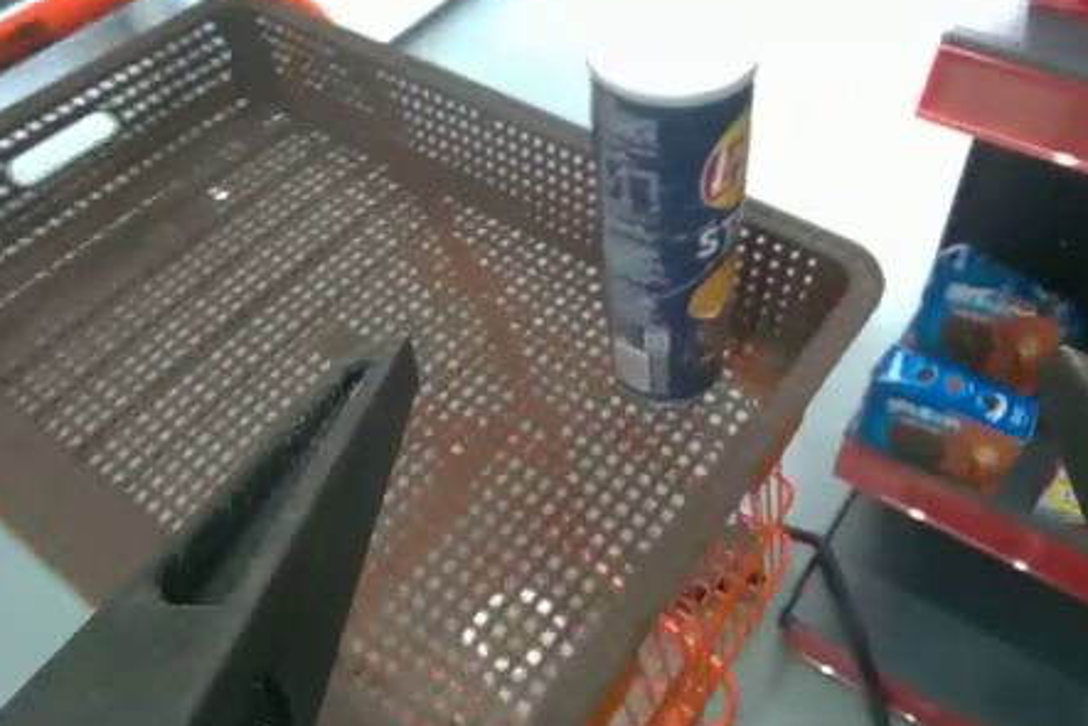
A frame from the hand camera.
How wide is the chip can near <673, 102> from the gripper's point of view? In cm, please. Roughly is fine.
My estimate is 6 cm.
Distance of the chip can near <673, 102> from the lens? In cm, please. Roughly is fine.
It's roughly 30 cm from the lens.
